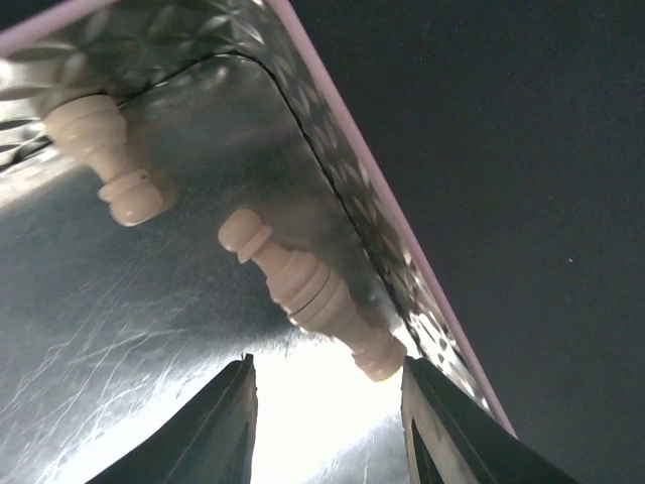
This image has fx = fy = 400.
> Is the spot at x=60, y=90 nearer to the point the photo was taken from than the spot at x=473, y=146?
Yes
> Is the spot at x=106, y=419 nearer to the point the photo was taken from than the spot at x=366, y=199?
No
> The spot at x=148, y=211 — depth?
9.2 centimeters
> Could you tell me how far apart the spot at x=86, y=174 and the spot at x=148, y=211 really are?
2.4 centimeters
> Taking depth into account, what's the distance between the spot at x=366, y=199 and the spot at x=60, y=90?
6.1 centimeters
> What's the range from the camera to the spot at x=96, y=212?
10.3 centimeters
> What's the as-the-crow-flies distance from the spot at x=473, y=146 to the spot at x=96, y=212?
10.7 centimeters
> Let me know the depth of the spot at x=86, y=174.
10.0 centimeters
